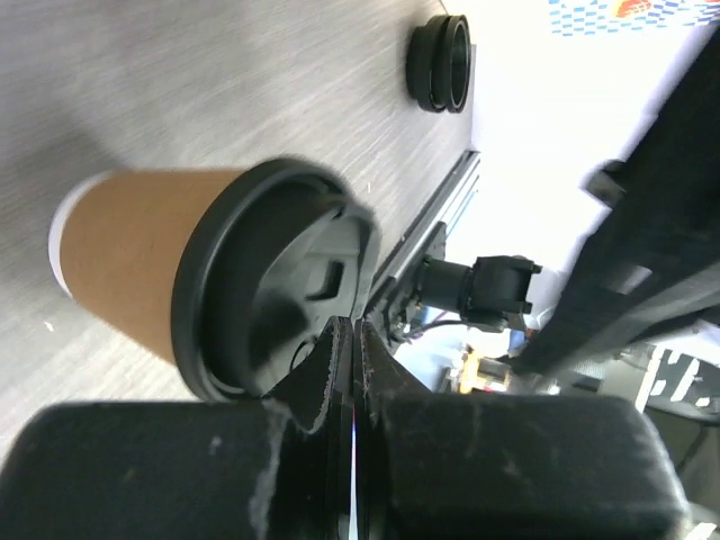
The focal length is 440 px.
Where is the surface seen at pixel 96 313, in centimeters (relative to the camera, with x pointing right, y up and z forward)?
(-9.9, -1.5, 16.4)

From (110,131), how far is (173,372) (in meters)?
0.127

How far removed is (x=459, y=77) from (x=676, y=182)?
1.253 feet

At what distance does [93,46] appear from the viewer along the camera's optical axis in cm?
16.6

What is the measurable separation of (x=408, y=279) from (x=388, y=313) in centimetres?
6.1

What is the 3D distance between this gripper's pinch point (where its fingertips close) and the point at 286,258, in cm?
4.0

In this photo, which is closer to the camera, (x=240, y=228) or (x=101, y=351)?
(x=240, y=228)

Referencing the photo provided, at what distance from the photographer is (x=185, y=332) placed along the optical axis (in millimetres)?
117

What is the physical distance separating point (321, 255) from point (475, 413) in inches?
4.19

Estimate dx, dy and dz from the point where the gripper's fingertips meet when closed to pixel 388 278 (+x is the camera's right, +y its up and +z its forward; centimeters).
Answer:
(3.5, 1.1, 35.6)

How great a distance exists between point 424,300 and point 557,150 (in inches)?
14.43

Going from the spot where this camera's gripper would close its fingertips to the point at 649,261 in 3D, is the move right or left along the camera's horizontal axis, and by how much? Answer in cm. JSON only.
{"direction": "right", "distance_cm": 8.3}

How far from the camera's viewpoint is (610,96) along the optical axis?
63.1 centimetres

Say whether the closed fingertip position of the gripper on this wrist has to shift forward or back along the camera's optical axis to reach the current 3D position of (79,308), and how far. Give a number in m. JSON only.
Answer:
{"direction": "forward", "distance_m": 0.034}

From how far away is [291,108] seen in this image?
281 mm

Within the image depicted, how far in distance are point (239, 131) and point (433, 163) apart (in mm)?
356

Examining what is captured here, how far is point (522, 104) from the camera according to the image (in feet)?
2.258

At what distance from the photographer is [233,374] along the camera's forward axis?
0.126 meters

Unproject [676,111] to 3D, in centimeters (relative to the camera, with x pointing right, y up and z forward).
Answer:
(8.8, 4.5, 12.1)

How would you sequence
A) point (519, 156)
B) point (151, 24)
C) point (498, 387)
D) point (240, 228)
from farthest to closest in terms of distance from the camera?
point (498, 387) → point (519, 156) → point (151, 24) → point (240, 228)

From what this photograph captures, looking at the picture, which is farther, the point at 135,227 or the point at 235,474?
the point at 135,227

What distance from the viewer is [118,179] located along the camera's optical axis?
167 mm

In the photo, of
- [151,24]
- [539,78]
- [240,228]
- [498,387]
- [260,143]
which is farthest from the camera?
[498,387]

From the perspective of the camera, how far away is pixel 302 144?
0.299 metres

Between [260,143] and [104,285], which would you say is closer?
[104,285]

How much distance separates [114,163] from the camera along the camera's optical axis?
0.601ft

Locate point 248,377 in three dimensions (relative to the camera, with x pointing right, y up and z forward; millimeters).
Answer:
(-32, -30, 126)
